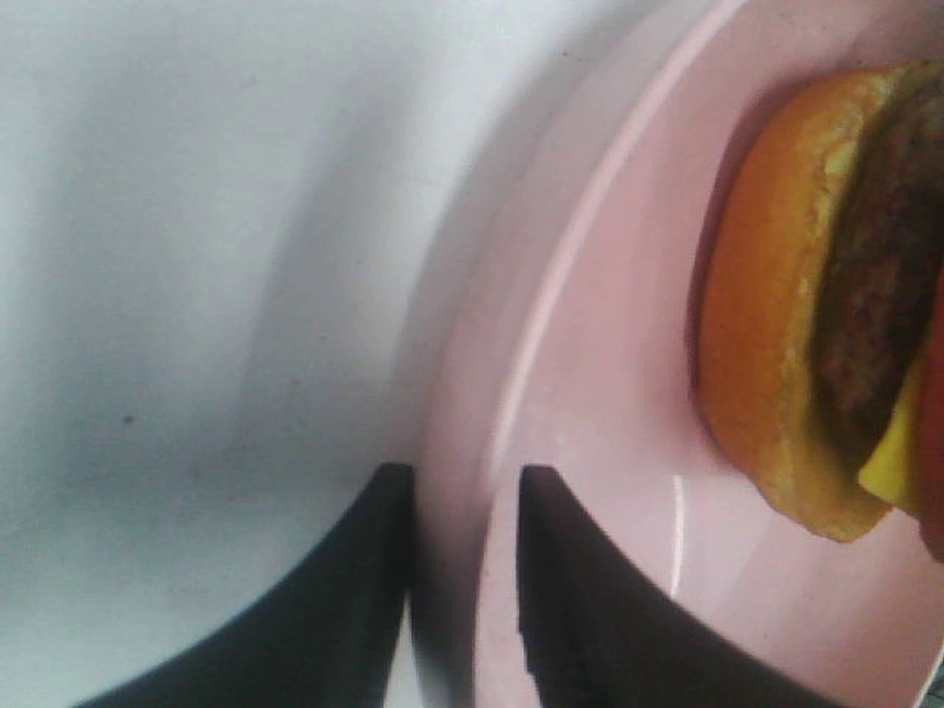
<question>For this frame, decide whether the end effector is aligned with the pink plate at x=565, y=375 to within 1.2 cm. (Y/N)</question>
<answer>N.</answer>
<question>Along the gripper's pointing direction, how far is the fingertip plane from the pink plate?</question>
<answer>2.6 cm in the pointing direction.</answer>
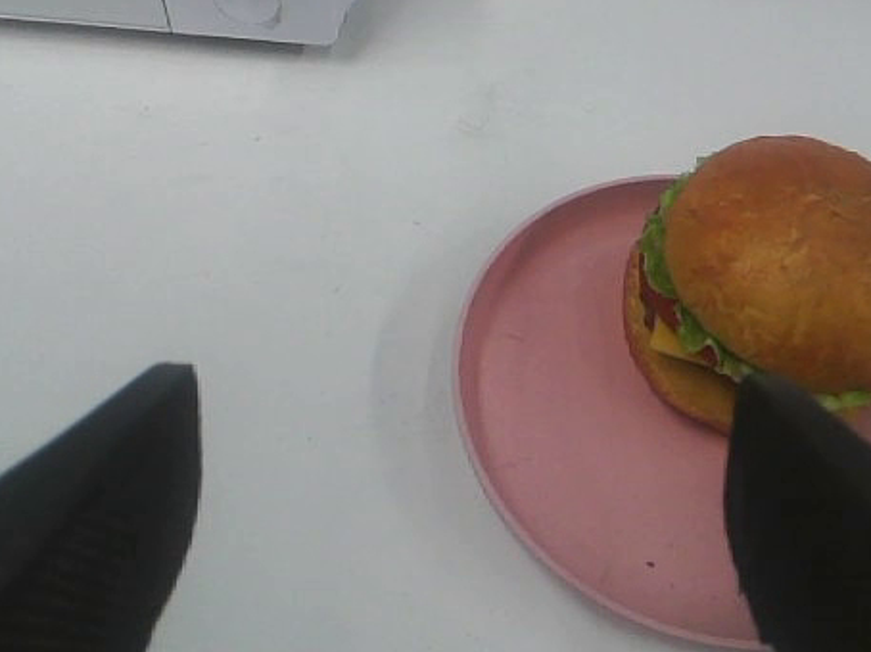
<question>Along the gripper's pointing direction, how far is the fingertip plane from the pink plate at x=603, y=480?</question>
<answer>20.3 cm in the pointing direction.</answer>
